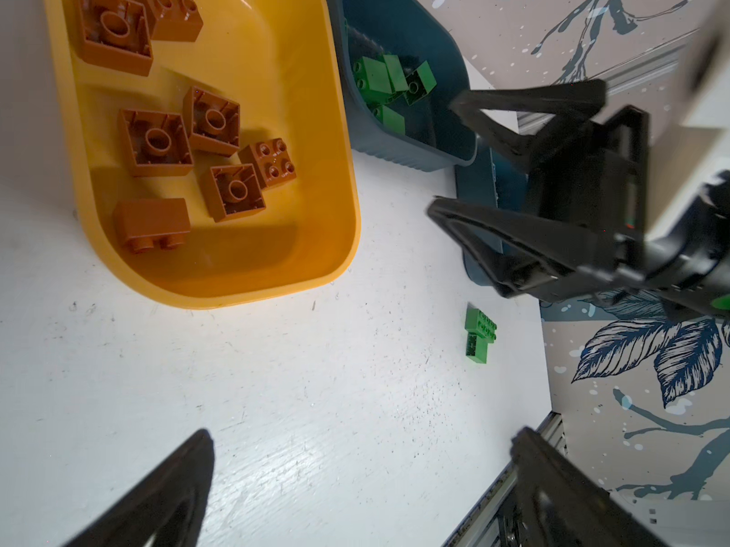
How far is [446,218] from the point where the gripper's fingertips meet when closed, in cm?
11.9

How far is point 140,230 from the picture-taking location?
0.16m

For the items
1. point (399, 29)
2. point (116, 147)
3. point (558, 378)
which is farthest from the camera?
point (558, 378)

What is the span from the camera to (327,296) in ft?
0.96

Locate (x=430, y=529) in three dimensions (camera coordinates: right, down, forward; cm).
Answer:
(7.7, 28.1, 36.9)

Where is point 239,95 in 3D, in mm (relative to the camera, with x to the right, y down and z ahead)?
(-101, -133, 243)

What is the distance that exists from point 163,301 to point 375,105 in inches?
11.58

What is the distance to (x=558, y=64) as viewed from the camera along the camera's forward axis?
0.66 m

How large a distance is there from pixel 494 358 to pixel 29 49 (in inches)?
24.13

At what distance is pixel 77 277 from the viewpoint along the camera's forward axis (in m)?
0.17

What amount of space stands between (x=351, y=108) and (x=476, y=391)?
419mm

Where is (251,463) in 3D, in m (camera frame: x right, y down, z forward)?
(-0.083, 0.130, 0.227)

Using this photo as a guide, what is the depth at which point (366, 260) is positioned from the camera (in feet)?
1.10

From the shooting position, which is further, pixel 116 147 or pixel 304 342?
pixel 304 342

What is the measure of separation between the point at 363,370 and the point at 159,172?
235 mm

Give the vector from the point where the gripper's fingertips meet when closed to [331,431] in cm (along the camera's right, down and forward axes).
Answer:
(-2.9, 8.5, 18.6)

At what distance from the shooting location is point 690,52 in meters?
0.13

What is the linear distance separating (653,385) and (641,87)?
1.958ft

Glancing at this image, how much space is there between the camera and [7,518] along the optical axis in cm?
14.5

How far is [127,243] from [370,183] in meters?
0.24

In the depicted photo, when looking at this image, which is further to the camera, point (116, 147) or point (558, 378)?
point (558, 378)

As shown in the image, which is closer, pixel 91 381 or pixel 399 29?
pixel 91 381

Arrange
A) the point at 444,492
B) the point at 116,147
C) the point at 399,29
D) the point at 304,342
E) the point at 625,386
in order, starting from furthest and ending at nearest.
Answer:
the point at 625,386 > the point at 444,492 > the point at 399,29 > the point at 304,342 > the point at 116,147

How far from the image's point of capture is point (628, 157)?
16.7cm

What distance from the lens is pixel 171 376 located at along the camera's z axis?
0.20 meters

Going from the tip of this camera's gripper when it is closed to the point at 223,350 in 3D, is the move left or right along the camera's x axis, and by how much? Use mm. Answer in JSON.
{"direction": "left", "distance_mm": 100}

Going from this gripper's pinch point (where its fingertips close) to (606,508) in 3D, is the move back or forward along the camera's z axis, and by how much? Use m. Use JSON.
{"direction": "back", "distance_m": 0.030}
